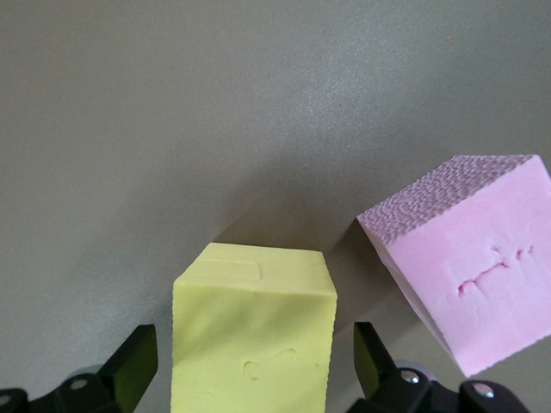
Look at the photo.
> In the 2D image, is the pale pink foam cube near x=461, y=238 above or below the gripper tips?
Above
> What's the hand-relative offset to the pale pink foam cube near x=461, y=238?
Right: 7.6 cm / up: 5.4 cm / back: 4.1 cm
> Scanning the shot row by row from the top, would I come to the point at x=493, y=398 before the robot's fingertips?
No
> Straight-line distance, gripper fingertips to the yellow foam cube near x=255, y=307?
4.5 cm
